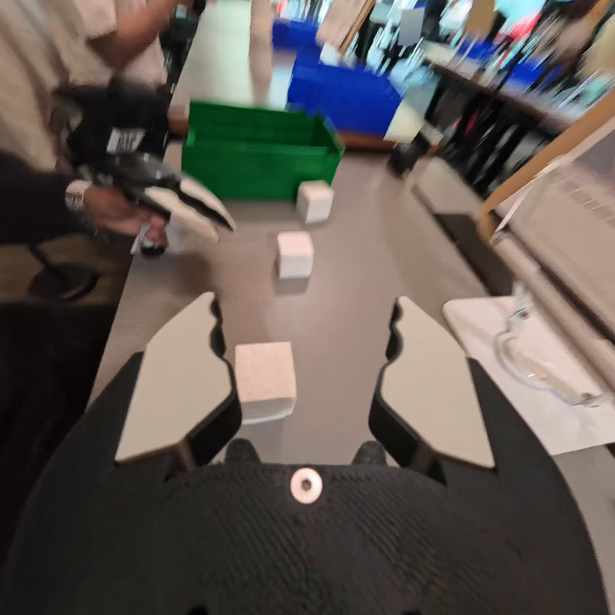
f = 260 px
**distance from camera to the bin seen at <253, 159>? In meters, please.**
The distance from the camera to the bin seen at <253, 159> is 0.456 m.

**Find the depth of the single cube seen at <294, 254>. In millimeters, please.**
From the lens, the single cube seen at <294, 254> is about 376 mm away.

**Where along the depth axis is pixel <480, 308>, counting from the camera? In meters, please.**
Pixel <480, 308> lies at roughly 0.423 m from the camera.

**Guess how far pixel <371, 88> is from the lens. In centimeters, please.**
The z-distance from the camera to pixel <371, 88> is 62.7 cm.

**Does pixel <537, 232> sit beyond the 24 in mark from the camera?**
No

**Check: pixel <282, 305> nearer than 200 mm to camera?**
No

